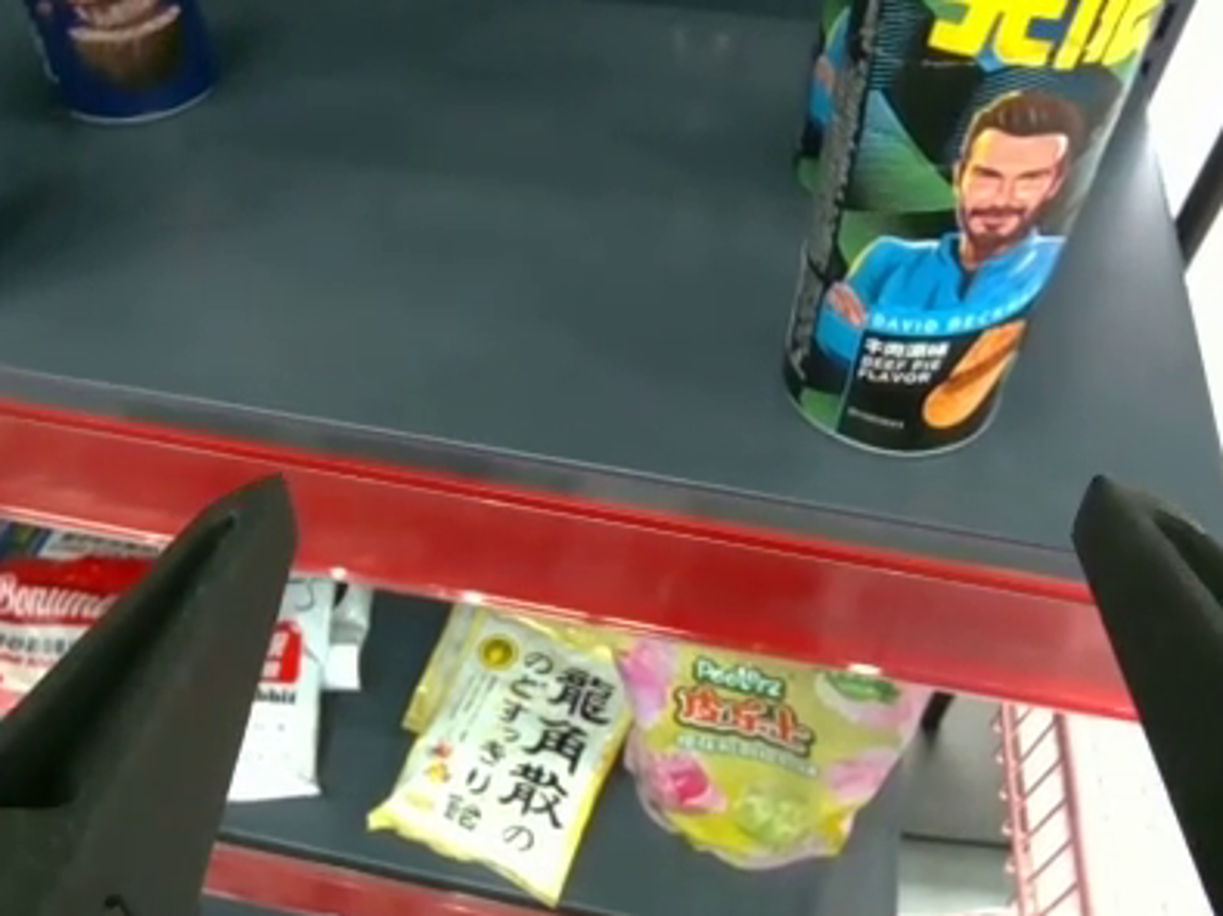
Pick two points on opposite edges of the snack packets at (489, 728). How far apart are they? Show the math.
True size ≈ 14.7 cm
Opposite edges: (412, 697), (608, 777)
Apparent size = sqrt((608 - 412)^2 + (777 - 697)^2) = 212 px
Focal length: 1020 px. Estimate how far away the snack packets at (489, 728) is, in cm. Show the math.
Distance = focal length * true size / apparent size = 1020 * 14.7 / 212 = 70.7 cm
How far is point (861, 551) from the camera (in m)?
0.277
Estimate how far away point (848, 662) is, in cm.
29.3
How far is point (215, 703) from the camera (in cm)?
9.9
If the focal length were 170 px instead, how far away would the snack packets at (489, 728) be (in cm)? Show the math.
Distance = focal length * true size / apparent size = 170 * 14.7 / 212 = 11.8 cm
